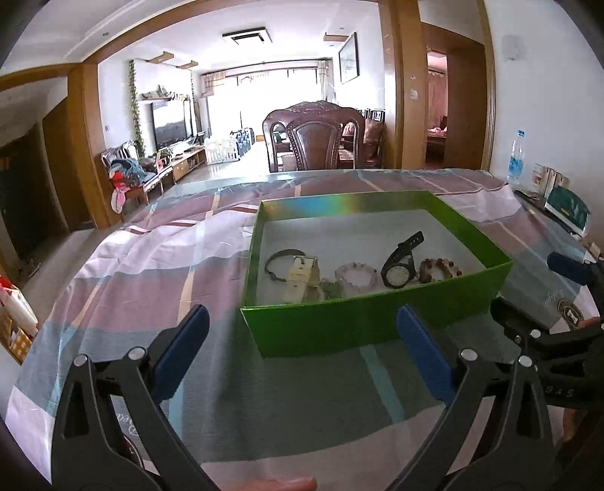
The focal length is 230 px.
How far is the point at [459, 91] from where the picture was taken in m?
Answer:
2.06 m
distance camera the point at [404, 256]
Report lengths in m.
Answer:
0.29 m
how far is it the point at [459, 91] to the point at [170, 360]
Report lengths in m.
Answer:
3.52 m
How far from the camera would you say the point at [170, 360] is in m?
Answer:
0.07 m
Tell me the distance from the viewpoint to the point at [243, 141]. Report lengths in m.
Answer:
4.60 m
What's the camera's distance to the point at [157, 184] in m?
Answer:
2.69 m
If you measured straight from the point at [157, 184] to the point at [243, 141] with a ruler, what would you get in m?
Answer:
2.45 m
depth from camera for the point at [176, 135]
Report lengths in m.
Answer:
3.90 m
